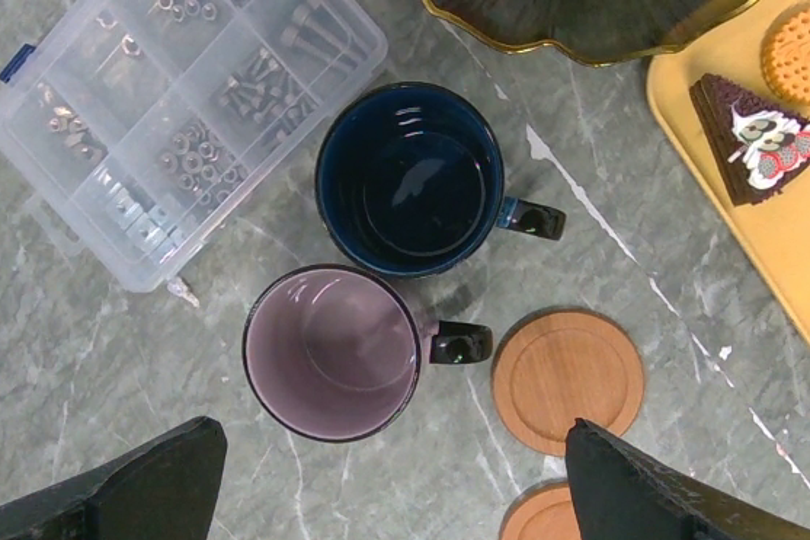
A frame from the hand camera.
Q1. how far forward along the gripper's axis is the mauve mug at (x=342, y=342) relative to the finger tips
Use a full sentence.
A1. Depth-wise, along the approach, the mauve mug at (x=342, y=342) lies in front of the fingers by 17.0 centimetres.

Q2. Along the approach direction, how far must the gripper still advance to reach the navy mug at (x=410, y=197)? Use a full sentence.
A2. Along where the gripper points, the separation between its tips and the navy mug at (x=410, y=197) is 22.6 centimetres.

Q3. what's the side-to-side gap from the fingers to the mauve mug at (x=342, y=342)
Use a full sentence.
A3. Compared with the fingertips, the mauve mug at (x=342, y=342) sits off to the side by 4.1 centimetres to the left.

